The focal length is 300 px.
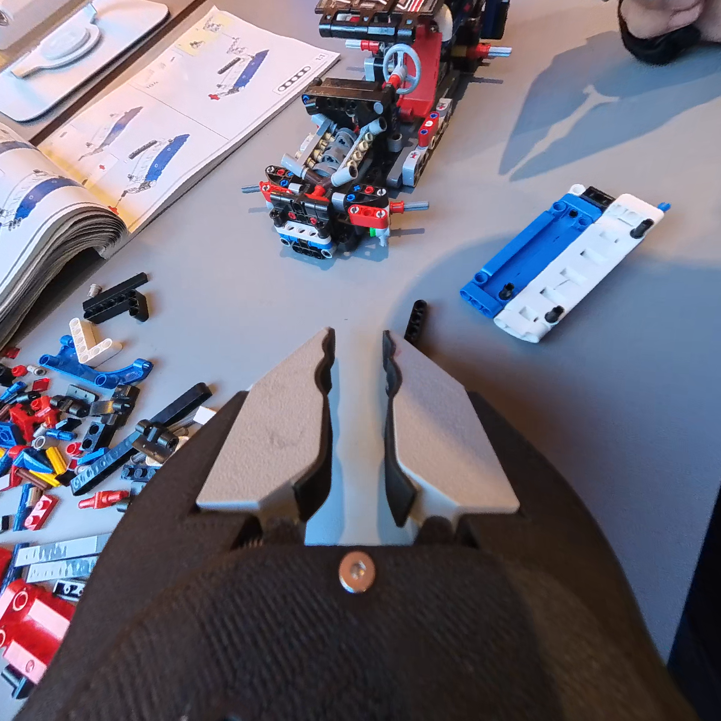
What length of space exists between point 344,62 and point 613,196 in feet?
0.843

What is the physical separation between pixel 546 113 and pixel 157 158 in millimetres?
307

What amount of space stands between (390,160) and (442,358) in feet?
0.473

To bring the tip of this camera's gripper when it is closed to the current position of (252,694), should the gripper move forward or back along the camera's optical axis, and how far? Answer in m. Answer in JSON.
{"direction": "back", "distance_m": 0.114}

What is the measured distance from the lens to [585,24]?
0.239m

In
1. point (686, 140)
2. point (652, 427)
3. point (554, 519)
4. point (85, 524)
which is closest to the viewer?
point (554, 519)

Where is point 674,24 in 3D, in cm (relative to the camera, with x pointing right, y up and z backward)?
(19.1, 20.4, -18.4)

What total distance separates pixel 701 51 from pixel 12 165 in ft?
1.642

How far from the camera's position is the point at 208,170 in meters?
0.250

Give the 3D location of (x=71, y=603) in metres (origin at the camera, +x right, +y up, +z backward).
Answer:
(-0.142, -0.119, -0.148)

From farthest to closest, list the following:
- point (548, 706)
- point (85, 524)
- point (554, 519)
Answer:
point (85, 524), point (554, 519), point (548, 706)

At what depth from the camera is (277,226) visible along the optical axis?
189 millimetres

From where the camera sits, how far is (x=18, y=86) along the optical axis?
353 millimetres

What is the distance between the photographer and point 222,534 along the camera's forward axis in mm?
58

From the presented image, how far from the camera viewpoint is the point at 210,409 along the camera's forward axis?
0.162m

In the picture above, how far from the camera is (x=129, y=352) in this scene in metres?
0.197

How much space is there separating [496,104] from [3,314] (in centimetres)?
37.2

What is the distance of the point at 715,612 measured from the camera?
0.370 feet

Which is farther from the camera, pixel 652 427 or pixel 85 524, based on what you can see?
pixel 85 524

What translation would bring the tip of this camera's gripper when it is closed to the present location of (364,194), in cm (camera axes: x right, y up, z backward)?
(0.3, 8.2, -2.4)

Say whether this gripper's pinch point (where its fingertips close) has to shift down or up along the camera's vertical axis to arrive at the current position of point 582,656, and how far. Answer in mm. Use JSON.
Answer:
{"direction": "down", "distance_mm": 55}

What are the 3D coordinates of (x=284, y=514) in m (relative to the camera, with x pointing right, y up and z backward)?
(-0.017, -0.034, -0.067)

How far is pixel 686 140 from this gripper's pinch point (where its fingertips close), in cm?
23.6

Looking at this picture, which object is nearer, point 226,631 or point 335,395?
point 226,631

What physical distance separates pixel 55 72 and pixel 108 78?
0.271 feet

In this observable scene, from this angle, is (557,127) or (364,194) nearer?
(364,194)

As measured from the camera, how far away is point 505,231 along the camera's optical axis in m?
0.184
